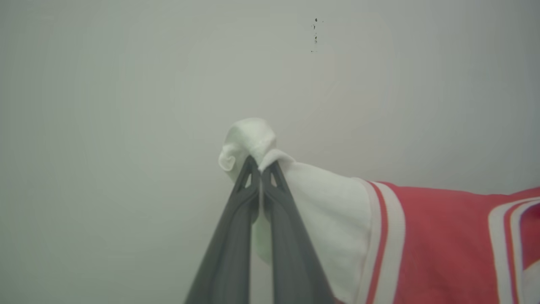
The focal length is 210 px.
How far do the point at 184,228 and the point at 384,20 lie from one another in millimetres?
485

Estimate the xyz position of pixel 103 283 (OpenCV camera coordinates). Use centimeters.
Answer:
(-31.4, 26.5, 37.4)

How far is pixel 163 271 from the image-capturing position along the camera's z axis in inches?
14.87

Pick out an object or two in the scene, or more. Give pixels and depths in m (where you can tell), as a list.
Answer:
- pale wall [127, 84]: 0.303 m
- bunched white sleeve [320, 202]

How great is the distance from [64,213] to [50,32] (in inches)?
12.12

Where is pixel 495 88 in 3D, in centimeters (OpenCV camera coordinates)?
(44.4, -11.1, 37.3)

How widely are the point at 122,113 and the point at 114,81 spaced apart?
4.8 centimetres

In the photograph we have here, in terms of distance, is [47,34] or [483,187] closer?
[47,34]

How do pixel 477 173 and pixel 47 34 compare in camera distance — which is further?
pixel 477 173

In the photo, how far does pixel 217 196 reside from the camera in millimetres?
353

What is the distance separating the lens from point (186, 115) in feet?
1.053

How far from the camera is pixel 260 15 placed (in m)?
0.299

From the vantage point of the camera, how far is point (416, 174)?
0.380 m

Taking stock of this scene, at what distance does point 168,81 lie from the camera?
308 millimetres

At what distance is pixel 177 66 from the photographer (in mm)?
304

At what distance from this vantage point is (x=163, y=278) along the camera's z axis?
38.2cm

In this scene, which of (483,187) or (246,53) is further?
(483,187)

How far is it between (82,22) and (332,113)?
42.8 centimetres
